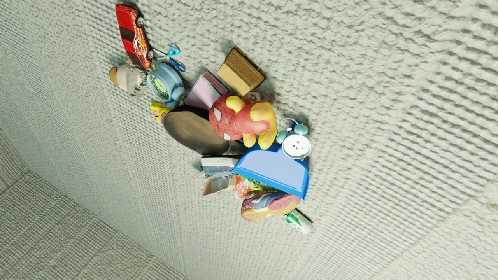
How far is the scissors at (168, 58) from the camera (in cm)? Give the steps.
Edges: (152, 67), (184, 67)
Real span across the line of sight ~ 9.7 cm
Apparent span = 184 - 152 = 32 px
Focal length ~ 360 px
Depth = focal length * real span / apparent span = 360 * 9.7 / 32 = 109.1 cm
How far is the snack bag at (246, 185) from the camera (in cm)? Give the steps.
Edges: (233, 189), (262, 189)
Real span across the line of sight ~ 10.6 cm
Apparent span = 262 - 233 = 29 px
Depth = focal length * real span / apparent span = 360 * 10.6 / 29 = 131.6 cm
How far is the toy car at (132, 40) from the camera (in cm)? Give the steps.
Edges: (126, 5), (145, 68)
Real span across the line of sight ~ 19.2 cm
Apparent span = sqrt((145 - 126)**2 + (68 - 5)**2) = 66 px
Depth = focal length * real span / apparent span = 360 * 19.2 / 66 = 104.7 cm
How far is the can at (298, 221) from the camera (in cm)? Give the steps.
Edges: (287, 213), (309, 232)
Real span across the line of sight ~ 10.2 cm
Apparent span = sqrt((309 - 287)**2 + (232 - 213)**2) = 29 px
Depth = focal length * real span / apparent span = 360 * 10.2 / 29 = 126.6 cm
